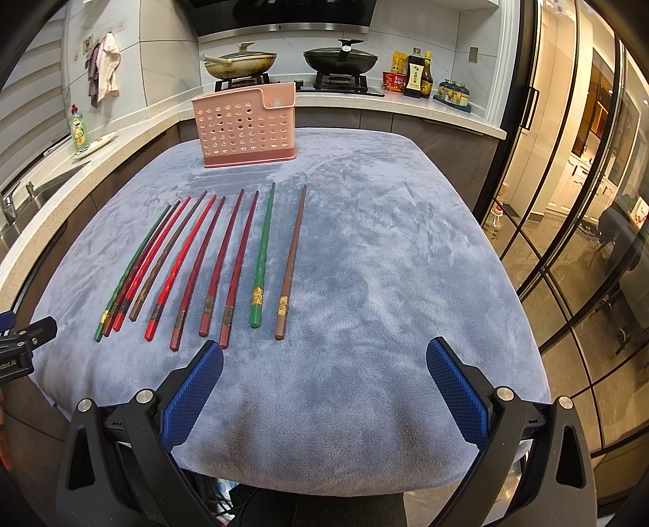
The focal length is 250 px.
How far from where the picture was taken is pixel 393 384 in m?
0.171

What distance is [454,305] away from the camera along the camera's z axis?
21.9cm

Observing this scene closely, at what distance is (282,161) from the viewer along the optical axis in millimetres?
423

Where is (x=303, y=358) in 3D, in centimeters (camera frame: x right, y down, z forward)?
(-1.7, 6.6, 18.5)

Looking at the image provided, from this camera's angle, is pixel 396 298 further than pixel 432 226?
No

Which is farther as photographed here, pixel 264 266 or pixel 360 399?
pixel 264 266

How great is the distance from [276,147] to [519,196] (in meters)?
2.390

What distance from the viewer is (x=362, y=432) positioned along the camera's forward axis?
0.480 ft

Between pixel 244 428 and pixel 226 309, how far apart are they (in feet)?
0.341

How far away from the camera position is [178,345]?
184 mm

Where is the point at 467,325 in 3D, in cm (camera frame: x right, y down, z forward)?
(13.1, 4.9, 20.3)

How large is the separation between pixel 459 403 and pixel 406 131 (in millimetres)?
963

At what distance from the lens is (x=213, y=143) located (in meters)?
0.388

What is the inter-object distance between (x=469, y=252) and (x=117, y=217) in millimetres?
550

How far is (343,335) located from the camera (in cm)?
19.9

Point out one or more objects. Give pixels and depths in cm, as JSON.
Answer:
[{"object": "cloth", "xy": [385, 251], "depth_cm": 26.4}]

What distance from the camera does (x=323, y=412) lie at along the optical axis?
15.6 centimetres

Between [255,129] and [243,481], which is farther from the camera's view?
[255,129]
